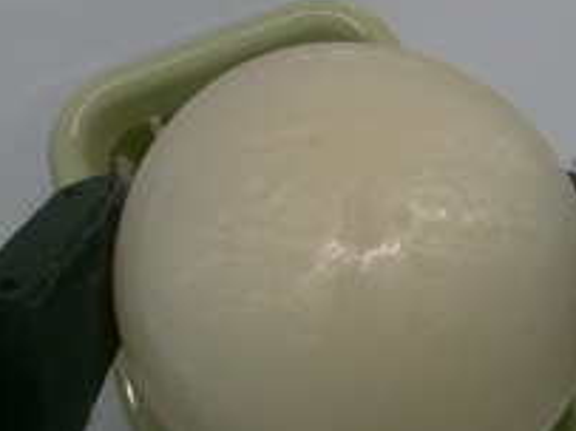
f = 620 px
Quick one: the cream-white ball near x=356, y=273 or the pale green square dish near x=228, y=49, which is farther out from the camera?
Answer:
the pale green square dish
depth of pixel x=421, y=236
(Unit: cm)
Answer:
7.3 centimetres
Looking at this photo, what's the depth of pixel x=429, y=316? (Unit: cm)
Answer:
7.2 centimetres
Pixel x=429, y=412 is how far from the camera? (Unit: cm)
Answer:
7.2 centimetres
Distance between the pale green square dish near x=228, y=49 and the cream-white ball near x=356, y=273 please
(Unit: cm)
Answer:
8.8 centimetres
Between pixel x=421, y=236 and pixel x=344, y=60, how far is it? (Unit: cm)
Answer:
2.8 centimetres
How much distance separates the camera from pixel x=344, y=60? (Unit: cm)
Answer:
8.5 centimetres
